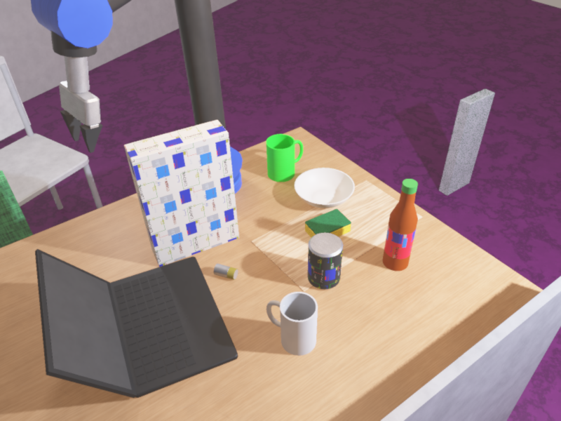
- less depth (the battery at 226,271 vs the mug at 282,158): The battery.
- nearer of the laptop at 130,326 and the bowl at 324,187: The laptop.
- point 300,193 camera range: 132 centimetres.
